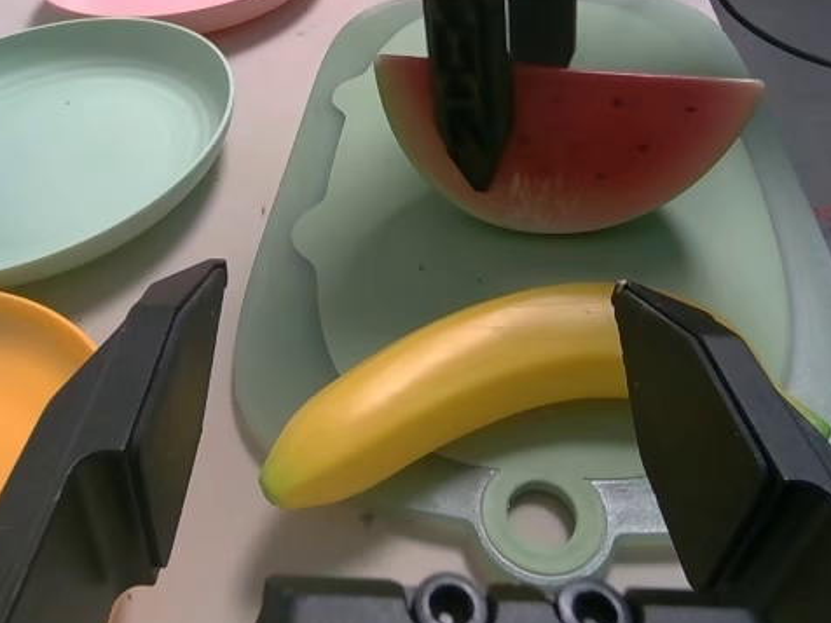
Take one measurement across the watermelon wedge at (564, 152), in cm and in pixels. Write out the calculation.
Actual size ≈ 6.1 cm
Endpoints: (559, 232), (570, 70)
Apparent size = √((570 - 559)² + (232 - 70)²) = 162 px
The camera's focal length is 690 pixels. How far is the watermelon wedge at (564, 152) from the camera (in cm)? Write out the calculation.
Depth = focal length · actual size / apparent size = 690 · 6.1 / 162 = 26.0 cm
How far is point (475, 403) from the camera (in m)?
0.196
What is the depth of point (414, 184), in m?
0.302
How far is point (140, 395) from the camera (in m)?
0.086
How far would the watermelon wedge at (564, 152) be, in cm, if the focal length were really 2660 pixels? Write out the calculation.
Depth = focal length · actual size / apparent size = 2660 · 6.1 / 162 = 100.2 cm
